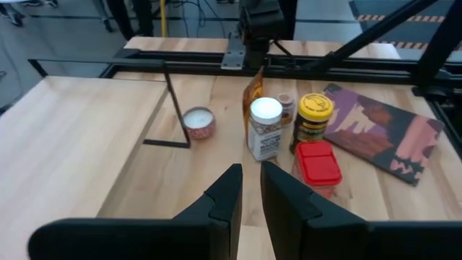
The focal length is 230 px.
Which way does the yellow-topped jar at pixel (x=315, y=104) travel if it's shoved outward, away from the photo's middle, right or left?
right
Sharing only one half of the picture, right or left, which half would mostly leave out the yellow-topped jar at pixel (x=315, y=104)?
left
